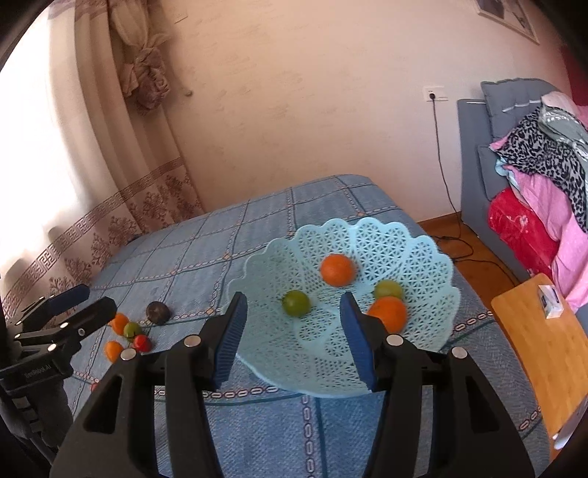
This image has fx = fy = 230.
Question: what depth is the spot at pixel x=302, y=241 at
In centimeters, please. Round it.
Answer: 28 centimeters

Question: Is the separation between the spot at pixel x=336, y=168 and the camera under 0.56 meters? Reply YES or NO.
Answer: NO

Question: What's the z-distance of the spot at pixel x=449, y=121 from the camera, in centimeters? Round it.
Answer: 99 centimeters

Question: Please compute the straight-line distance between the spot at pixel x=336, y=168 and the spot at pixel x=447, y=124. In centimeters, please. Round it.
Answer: 80 centimeters

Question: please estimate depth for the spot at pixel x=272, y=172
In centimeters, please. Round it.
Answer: 122 centimeters

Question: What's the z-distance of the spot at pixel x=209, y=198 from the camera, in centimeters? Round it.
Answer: 129 centimeters

